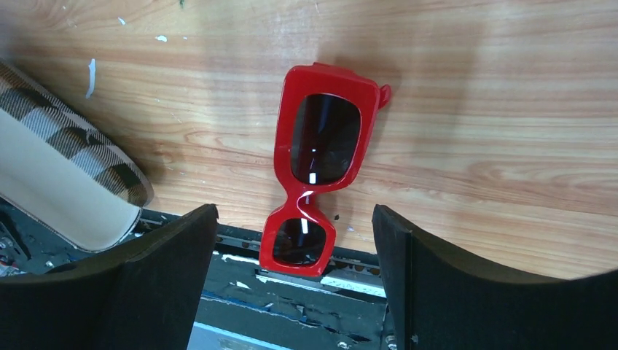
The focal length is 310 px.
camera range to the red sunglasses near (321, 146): 16cm
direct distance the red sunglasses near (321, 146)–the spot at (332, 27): 6cm
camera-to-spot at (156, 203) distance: 26cm
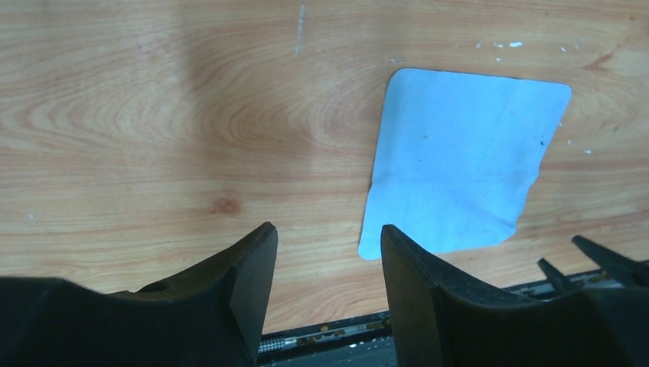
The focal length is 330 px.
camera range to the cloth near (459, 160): 23cm
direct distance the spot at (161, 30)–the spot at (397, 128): 13cm
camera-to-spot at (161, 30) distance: 15cm
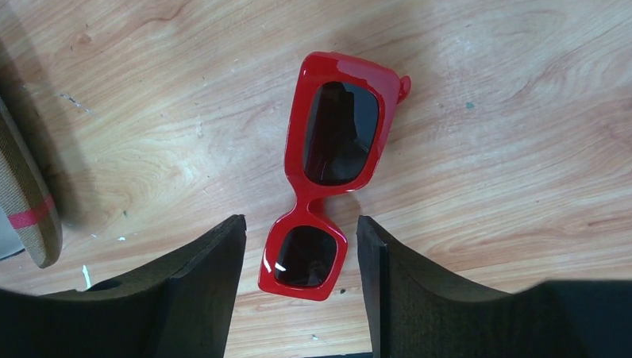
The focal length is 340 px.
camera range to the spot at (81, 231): 26cm
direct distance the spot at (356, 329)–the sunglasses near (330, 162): 14cm
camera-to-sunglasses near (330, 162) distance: 16cm
